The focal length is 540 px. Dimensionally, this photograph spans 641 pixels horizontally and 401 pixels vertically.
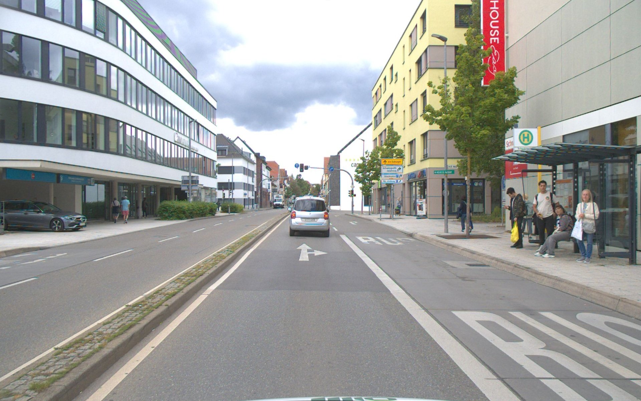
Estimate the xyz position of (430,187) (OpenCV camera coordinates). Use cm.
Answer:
(754, -64, 3882)

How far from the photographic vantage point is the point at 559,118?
61.6 feet

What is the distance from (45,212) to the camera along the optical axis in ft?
86.7

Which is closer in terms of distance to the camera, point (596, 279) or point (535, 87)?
point (596, 279)

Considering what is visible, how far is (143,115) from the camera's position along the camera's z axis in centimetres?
4411

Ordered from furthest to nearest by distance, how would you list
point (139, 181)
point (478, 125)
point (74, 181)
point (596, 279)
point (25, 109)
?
point (139, 181), point (25, 109), point (74, 181), point (478, 125), point (596, 279)

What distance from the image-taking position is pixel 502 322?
22.6 feet

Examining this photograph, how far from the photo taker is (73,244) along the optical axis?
20.4 meters

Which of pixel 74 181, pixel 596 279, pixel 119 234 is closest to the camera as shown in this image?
pixel 596 279

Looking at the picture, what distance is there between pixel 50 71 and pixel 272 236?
21411 mm

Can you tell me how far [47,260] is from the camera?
14840mm

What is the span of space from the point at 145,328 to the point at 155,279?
460 cm

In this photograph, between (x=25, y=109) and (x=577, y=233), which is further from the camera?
(x=25, y=109)

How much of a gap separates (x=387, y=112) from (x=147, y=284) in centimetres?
5265

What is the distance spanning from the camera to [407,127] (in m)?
47.9

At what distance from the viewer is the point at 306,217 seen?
21284 mm

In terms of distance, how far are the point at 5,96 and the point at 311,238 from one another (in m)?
21.1

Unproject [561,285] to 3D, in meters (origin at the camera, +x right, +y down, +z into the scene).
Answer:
(4.21, 1.51, 9.63)

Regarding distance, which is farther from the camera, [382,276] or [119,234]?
[119,234]

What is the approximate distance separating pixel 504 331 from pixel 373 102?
6898 centimetres

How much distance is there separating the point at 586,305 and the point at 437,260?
5831 mm

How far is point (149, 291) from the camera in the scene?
28.9ft

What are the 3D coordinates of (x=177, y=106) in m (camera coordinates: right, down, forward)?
(-15.26, -8.84, 55.38)
